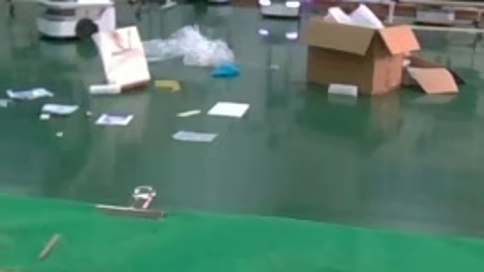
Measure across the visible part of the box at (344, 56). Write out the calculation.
True size ≈ 56.1 cm
Endpoints: (309, 53), (403, 62)
Size in the image = √((403 − 309)² + (62 − 53)²) = 94 px
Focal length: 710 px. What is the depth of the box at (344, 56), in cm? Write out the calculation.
Depth = focal length × true size ÷ size in the image = 710 × 56.1 ÷ 94 = 423.7 cm
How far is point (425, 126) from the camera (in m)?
3.596
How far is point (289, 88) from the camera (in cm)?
402.8
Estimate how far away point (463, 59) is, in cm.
486.5
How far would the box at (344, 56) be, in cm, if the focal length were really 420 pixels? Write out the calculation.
Depth = focal length × true size ÷ size in the image = 420 × 56.1 ÷ 94 = 250.7 cm
